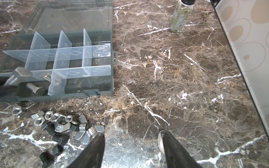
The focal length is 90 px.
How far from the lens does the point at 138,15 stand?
15.59 inches

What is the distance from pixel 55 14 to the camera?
385 mm

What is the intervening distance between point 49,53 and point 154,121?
0.358 m

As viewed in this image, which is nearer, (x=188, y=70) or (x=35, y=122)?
(x=35, y=122)

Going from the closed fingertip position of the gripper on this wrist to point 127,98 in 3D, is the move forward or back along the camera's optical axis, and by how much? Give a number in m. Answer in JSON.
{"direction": "forward", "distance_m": 0.187}

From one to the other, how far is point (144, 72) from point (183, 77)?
0.127 m

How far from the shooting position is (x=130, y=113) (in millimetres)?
268

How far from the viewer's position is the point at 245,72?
36.4 centimetres

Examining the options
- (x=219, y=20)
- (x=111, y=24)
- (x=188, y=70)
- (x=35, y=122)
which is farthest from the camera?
(x=219, y=20)

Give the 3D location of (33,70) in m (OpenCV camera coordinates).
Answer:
(-0.282, -0.033, 0.262)

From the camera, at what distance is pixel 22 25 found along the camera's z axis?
36.5cm

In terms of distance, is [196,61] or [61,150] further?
[196,61]

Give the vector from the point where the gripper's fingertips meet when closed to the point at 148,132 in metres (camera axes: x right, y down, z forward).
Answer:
(0.039, 0.074, 0.159)

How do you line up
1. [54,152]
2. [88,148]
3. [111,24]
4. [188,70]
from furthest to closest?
[111,24] → [188,70] → [54,152] → [88,148]

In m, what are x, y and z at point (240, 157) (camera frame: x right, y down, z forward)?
(0.271, 0.178, 0.239)

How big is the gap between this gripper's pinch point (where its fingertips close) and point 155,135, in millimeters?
185

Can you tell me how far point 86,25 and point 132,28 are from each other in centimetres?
18.3

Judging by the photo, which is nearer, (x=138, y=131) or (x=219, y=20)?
(x=138, y=131)

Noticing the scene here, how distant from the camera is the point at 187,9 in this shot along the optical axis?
0.293 meters

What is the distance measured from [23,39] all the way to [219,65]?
2.139 ft

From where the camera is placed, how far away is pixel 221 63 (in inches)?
12.91

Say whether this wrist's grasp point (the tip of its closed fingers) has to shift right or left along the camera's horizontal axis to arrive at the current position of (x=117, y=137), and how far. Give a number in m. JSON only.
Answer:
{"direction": "left", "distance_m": 0.044}

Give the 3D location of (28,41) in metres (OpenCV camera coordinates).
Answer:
(-0.350, -0.128, 0.311)

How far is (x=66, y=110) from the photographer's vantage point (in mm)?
266

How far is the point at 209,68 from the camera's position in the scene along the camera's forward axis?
322mm

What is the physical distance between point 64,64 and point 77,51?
0.177ft

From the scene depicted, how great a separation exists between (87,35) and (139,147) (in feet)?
1.138
